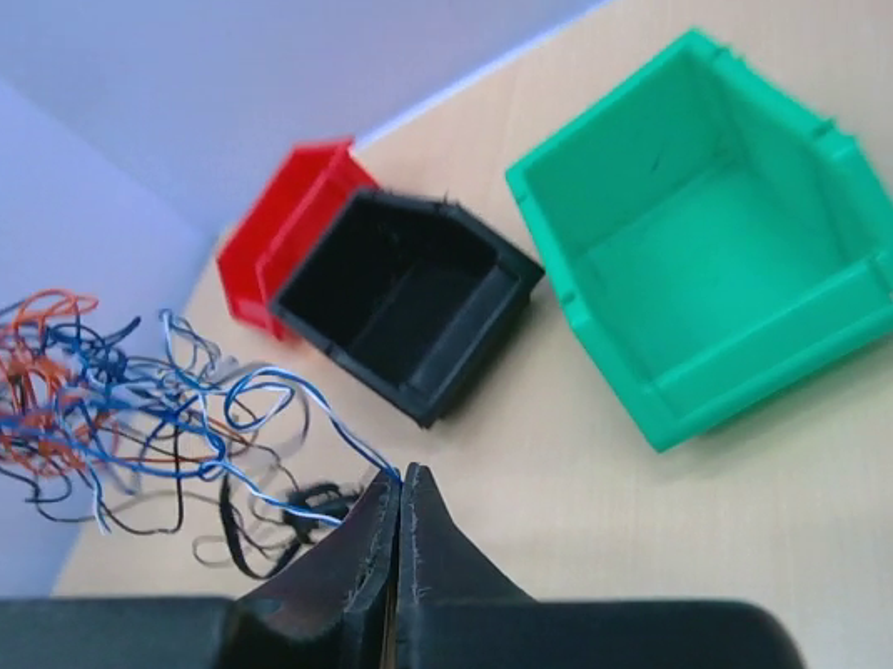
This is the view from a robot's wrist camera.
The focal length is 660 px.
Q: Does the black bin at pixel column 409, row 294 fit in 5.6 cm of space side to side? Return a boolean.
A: false
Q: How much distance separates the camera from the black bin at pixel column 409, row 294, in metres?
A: The estimated depth of the black bin at pixel column 409, row 294 from the camera is 0.512 m.
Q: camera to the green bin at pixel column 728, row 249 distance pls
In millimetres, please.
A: The distance between the lens and the green bin at pixel column 728, row 249 is 338 mm.
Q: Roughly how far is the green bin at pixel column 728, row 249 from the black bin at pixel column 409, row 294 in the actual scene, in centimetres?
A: From the green bin at pixel column 728, row 249 to the black bin at pixel column 409, row 294 it is 24.2 cm.
